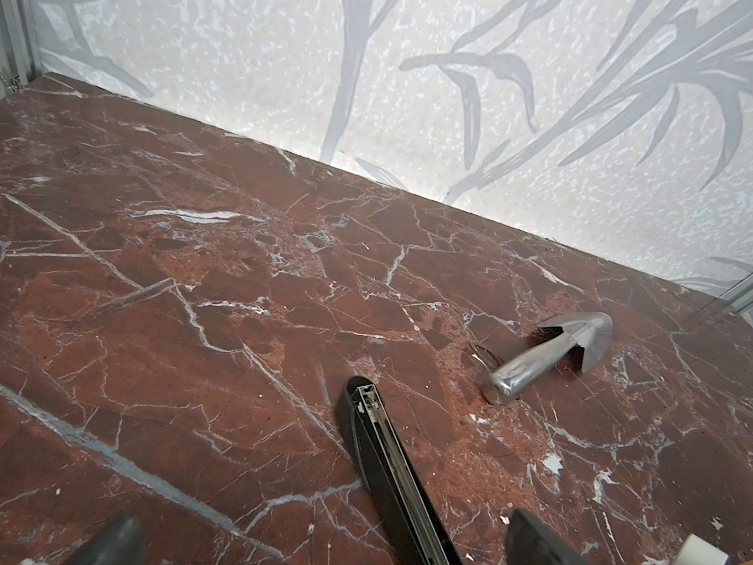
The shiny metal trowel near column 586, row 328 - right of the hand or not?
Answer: yes
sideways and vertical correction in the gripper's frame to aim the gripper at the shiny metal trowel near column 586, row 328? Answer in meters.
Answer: 0.283 meters right, 0.094 meters down
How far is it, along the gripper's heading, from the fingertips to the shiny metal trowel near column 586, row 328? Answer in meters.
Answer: approximately 0.281 meters
